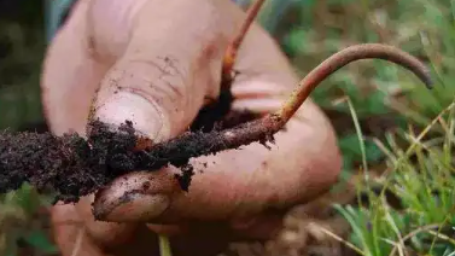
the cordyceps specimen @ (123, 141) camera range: 25.2 cm
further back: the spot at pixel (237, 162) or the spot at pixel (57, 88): the spot at pixel (57, 88)
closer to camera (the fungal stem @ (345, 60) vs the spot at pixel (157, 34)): the fungal stem @ (345, 60)
